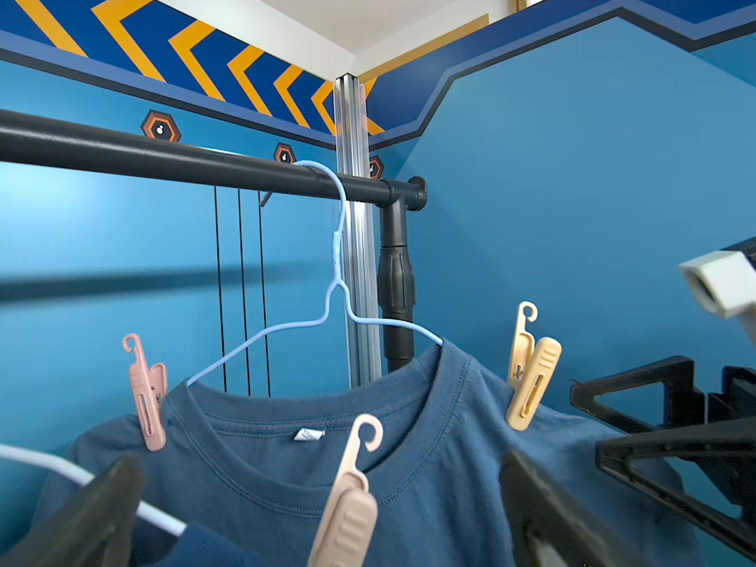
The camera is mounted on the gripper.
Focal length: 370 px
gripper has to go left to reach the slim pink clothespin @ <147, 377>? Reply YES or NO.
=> YES
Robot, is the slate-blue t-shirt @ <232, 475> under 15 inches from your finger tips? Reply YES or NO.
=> YES
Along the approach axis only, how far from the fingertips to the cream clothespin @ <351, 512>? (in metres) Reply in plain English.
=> The axial distance from the jaws to the cream clothespin @ <351, 512> is 0.012 metres.
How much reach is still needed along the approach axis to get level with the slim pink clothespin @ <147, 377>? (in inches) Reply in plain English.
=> For the fingertips to be even with the slim pink clothespin @ <147, 377>, the arm must advance 5.2 inches.
